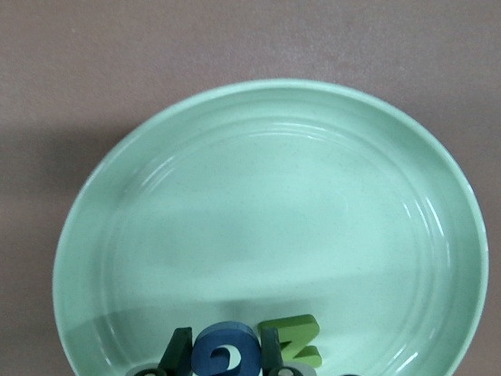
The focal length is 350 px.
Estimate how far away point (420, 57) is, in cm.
15.8
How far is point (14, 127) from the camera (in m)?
0.154
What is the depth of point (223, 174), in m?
0.161
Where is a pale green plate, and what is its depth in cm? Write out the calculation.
Pixel: (267, 199)
Edges: (66, 223), (488, 255)
Size in pixels = √((488 - 66)² + (255 - 223)²) = 423 px
True size ≈ 18.4 cm
Depth = focal length · true size / size in pixels = 350 · 18.4 / 423 = 15.2 cm
